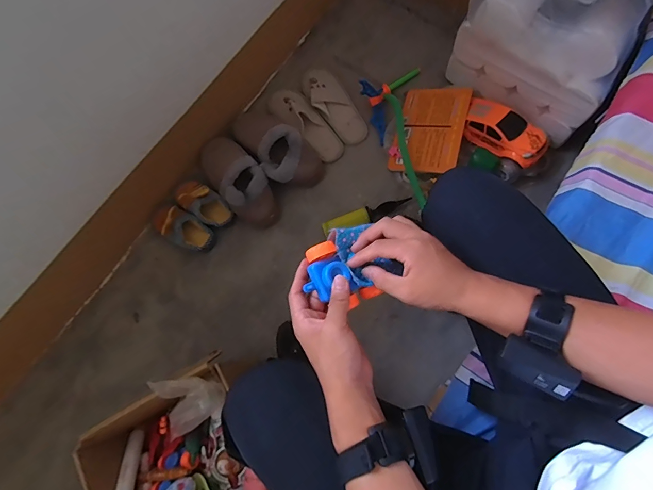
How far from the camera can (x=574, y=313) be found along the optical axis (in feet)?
1.12

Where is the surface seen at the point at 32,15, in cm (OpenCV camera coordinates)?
(-53.2, -42.0, 75.1)

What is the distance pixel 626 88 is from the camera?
2.125 feet

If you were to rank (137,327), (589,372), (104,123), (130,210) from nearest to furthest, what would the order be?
(589,372) < (104,123) < (137,327) < (130,210)

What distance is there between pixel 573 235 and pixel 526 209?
205mm

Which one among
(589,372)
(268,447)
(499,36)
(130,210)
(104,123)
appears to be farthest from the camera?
(130,210)

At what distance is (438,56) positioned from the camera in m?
1.07

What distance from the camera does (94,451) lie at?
0.70 meters

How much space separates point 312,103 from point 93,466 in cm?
91.1

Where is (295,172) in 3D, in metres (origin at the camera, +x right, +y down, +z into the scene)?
(-0.075, -0.187, 0.983)

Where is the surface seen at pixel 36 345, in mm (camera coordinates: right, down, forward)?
(-760, 266, 1088)

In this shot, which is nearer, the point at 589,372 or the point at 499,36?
the point at 589,372

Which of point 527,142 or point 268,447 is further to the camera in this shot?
point 527,142

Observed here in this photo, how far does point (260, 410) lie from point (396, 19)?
1.10 m

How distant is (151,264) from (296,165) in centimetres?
43.5

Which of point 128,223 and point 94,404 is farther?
point 128,223

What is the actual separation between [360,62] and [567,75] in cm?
53.0

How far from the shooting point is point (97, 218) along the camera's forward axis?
1159 mm

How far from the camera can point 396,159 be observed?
3.188 feet

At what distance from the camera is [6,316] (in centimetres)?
104.4

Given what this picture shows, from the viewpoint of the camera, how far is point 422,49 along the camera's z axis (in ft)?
3.52

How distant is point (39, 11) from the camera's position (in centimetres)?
75.4

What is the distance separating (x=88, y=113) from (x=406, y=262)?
2.571 feet
